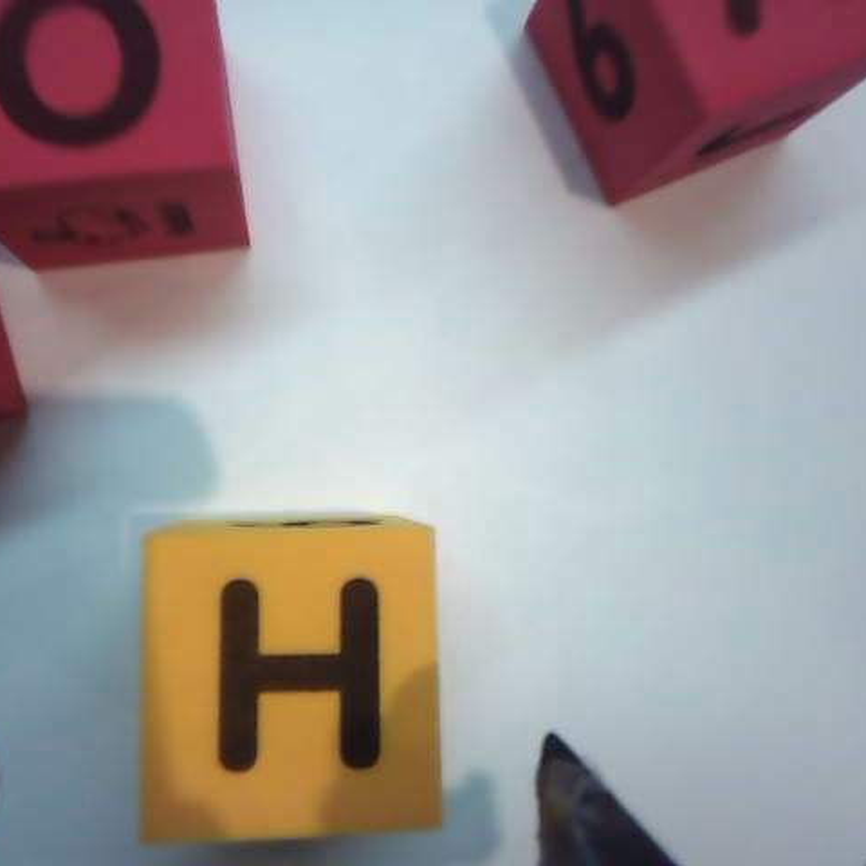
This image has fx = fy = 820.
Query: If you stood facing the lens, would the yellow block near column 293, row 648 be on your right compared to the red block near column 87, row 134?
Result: no
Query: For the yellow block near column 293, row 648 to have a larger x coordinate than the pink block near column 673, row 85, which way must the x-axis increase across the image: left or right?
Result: left
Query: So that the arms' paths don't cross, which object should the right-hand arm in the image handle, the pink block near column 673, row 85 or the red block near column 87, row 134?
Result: the pink block
